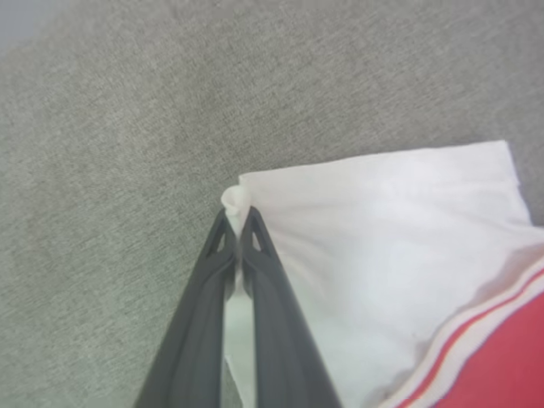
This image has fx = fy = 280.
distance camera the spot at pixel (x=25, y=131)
about 0.117 metres
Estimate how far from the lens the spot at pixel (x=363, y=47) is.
about 0.122 metres
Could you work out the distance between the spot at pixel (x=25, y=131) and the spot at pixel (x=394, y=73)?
about 0.171 metres
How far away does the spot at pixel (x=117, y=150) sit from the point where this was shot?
about 0.118 metres
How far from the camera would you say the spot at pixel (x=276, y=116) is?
about 0.120 metres
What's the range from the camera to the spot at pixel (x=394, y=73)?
about 0.122 metres
